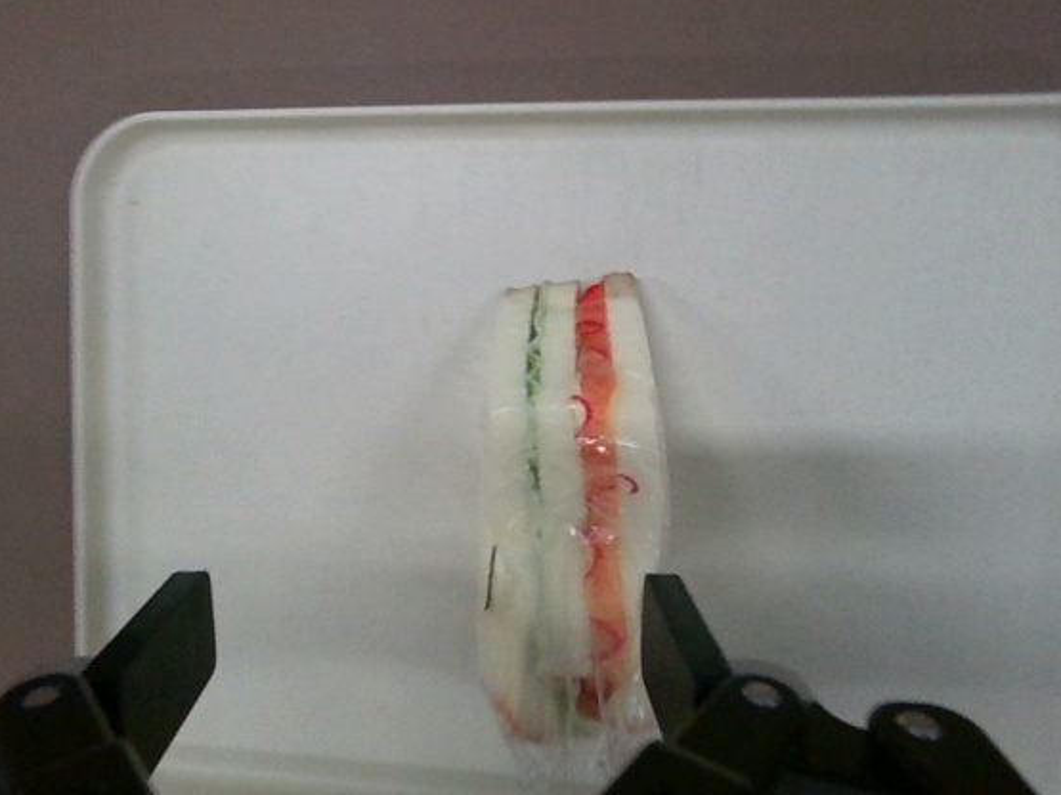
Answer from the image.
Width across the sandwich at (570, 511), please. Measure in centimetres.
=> 5.2 centimetres
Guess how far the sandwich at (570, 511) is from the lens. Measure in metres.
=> 0.201 metres
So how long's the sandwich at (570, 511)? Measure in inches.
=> 5.6 inches
